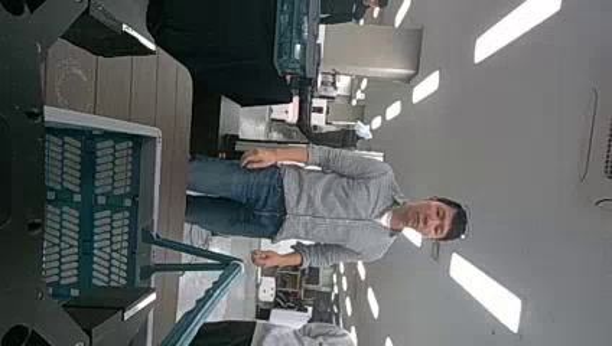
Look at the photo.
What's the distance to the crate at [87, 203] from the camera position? 37cm
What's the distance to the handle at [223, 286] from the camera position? 30cm
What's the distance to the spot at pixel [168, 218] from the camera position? 72cm
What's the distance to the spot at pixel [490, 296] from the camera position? 272cm
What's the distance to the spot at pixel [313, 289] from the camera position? 704cm
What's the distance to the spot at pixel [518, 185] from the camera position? 252cm
